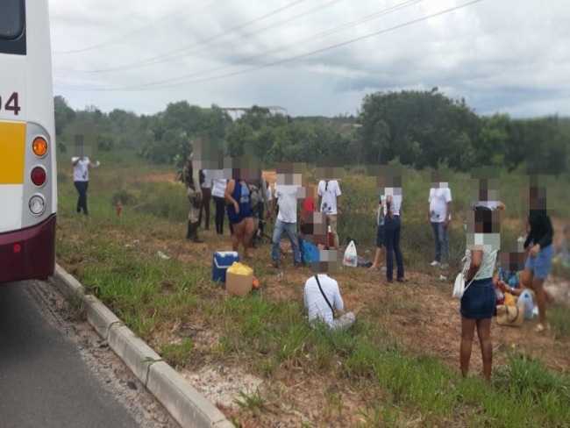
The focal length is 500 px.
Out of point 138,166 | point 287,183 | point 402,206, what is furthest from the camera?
point 138,166

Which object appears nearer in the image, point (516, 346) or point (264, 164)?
point (516, 346)

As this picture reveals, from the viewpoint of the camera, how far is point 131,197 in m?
17.9

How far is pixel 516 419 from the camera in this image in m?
3.39

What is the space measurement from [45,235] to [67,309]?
57.5 inches

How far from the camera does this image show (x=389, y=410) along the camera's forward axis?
3.26 metres

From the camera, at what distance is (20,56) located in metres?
3.95

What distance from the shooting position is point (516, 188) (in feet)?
9.69

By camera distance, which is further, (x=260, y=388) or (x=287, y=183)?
(x=287, y=183)

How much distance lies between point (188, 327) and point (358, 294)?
2974mm

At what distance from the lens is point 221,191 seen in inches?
395

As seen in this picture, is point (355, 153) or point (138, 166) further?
point (138, 166)

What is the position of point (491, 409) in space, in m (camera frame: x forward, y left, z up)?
(3.50, -1.43, -1.35)

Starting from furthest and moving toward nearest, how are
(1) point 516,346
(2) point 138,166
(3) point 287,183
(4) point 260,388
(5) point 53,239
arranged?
(2) point 138,166 > (3) point 287,183 > (1) point 516,346 > (5) point 53,239 > (4) point 260,388

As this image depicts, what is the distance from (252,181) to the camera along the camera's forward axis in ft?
28.0

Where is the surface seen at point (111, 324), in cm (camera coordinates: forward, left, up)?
(462, 158, -101)

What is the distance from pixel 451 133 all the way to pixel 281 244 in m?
6.32

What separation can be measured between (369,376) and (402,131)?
3387 mm

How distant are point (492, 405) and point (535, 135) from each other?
200 cm

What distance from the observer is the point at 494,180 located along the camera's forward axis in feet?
10.5

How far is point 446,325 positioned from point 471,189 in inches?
119

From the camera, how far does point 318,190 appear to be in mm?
8422

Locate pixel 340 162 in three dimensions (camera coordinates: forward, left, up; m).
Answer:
(8.77, -0.97, 0.89)
